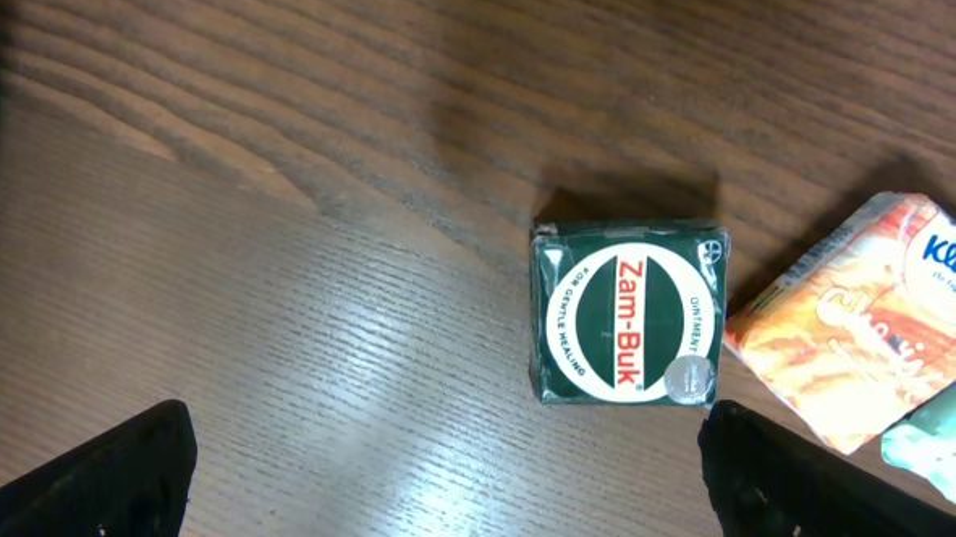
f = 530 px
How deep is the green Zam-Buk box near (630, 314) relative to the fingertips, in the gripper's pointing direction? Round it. Roughly 8 centimetres.
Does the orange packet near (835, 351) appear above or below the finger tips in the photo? Above.
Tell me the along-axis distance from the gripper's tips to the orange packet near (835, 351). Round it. Roughly 7 centimetres.
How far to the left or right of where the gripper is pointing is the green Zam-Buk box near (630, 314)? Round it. 6 centimetres right.
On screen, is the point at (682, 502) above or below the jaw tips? Below.
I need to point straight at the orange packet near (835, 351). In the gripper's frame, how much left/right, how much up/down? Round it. 13 centimetres right; 3 centimetres down.
